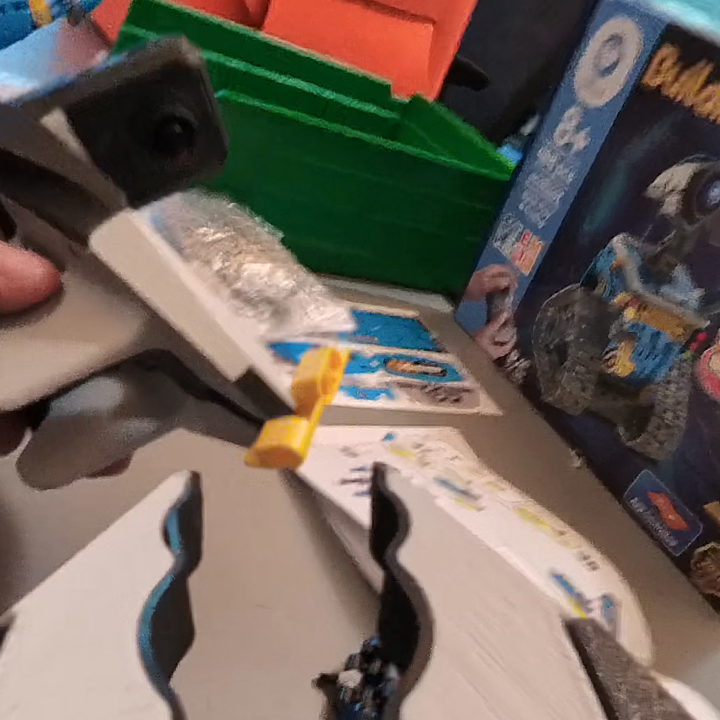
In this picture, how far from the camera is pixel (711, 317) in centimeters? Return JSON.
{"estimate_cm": 42.8}

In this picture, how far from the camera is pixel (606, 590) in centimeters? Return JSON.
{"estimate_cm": 32.7}

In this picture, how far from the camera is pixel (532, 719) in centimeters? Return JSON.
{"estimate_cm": 7.3}

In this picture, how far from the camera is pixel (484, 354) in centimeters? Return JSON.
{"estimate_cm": 58.1}

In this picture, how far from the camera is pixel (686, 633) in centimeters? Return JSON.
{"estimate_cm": 37.1}

